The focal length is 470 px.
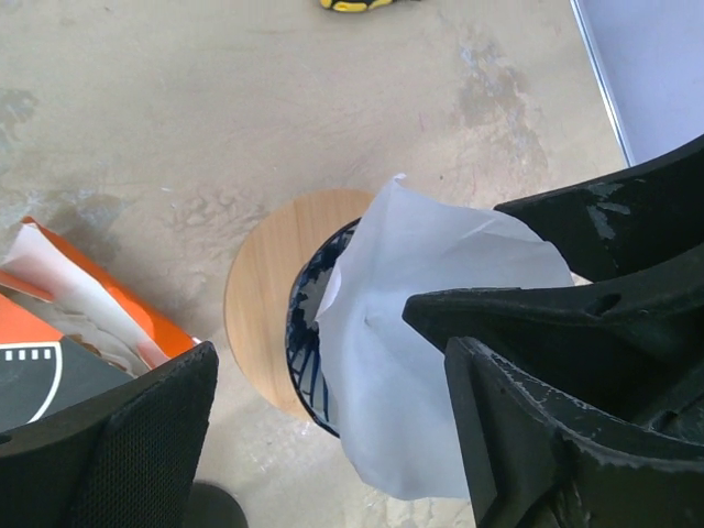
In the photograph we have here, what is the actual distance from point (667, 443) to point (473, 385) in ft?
0.173

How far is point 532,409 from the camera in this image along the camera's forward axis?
3.40 inches

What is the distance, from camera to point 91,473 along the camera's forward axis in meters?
0.075

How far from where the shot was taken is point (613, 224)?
0.193 meters

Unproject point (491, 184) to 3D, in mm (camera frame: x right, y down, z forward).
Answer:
(133, -76, 447)

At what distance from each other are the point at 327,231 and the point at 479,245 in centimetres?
9.3

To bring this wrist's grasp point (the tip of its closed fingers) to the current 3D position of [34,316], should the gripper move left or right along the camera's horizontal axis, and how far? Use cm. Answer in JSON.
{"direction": "left", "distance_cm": 17.3}

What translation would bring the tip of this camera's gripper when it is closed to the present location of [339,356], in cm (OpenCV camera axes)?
(0.0, 0.6, 1.1)

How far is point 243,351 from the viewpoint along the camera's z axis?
8.75 inches

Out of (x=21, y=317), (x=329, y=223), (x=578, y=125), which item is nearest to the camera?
(x=329, y=223)

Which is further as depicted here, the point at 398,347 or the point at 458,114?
the point at 458,114

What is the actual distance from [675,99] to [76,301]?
1.944 feet

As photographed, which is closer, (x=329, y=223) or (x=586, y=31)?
(x=329, y=223)

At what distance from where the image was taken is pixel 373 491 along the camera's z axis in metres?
0.398

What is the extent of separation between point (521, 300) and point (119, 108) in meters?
0.310

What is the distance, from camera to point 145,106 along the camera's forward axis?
0.337m

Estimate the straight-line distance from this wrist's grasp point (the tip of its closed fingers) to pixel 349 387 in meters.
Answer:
0.020

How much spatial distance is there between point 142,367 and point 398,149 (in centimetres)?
26.4

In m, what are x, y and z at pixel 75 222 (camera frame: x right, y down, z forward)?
(-0.185, -0.028, 0.320)

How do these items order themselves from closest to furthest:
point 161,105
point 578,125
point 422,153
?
point 161,105 → point 422,153 → point 578,125

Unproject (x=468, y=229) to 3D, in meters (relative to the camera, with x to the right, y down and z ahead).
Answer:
(0.040, -0.012, 0.163)

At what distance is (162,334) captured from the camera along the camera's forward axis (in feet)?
0.966

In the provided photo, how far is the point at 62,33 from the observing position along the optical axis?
0.319 m

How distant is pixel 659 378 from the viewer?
122 mm

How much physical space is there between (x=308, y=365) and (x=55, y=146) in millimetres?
256

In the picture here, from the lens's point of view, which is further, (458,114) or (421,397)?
(458,114)

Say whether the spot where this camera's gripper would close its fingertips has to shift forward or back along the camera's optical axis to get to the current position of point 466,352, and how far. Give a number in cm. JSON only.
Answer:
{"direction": "back", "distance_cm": 2.2}
